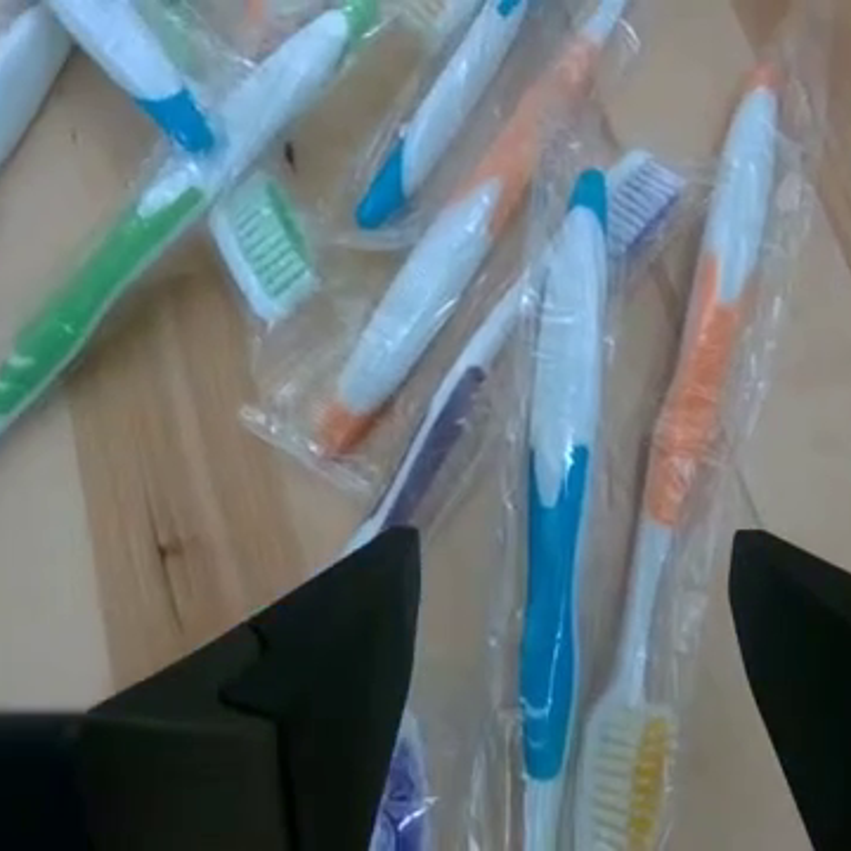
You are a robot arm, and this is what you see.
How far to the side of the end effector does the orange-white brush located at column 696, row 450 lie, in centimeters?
right: 3.0 cm
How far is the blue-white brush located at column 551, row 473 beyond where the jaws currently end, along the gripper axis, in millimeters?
39 mm
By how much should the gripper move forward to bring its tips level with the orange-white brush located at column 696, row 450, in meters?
0.055 m
